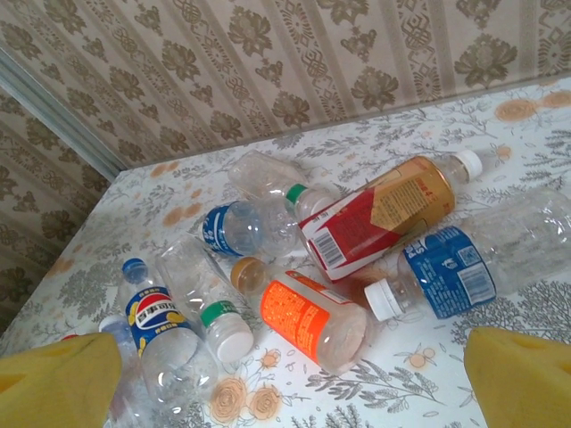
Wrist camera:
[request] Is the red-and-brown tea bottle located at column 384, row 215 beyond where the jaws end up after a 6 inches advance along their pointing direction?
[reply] yes
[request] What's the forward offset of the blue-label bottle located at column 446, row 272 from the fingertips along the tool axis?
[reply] 138 millimeters
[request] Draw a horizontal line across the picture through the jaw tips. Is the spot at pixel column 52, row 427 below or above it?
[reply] below
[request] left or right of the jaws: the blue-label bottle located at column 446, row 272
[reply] right
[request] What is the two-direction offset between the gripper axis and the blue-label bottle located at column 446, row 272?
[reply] right by 114 millimeters; down by 72 millimeters
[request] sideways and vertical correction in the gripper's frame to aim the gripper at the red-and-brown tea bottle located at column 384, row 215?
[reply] right by 85 millimeters; down by 60 millimeters
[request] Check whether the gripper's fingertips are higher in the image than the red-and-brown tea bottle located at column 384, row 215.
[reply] no
